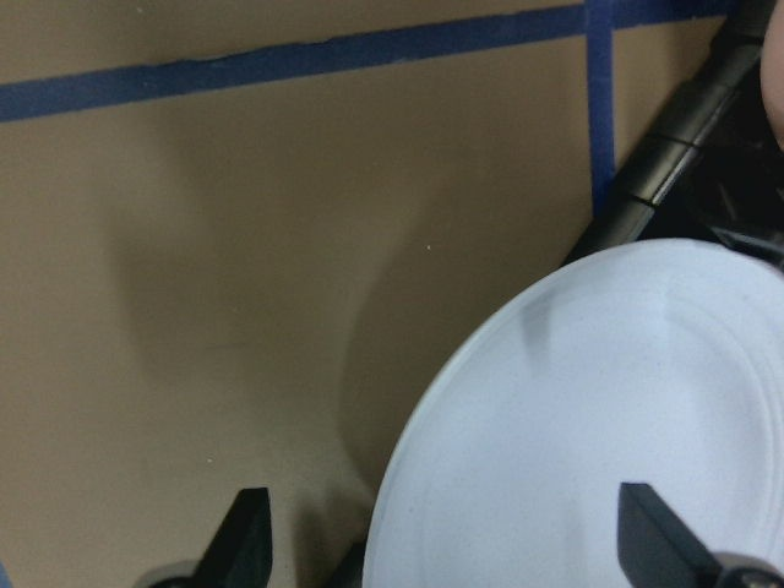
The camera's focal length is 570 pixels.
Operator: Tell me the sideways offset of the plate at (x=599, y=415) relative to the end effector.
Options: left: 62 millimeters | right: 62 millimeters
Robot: right: 62 millimeters
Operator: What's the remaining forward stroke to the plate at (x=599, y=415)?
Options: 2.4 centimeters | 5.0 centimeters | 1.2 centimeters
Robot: 5.0 centimeters
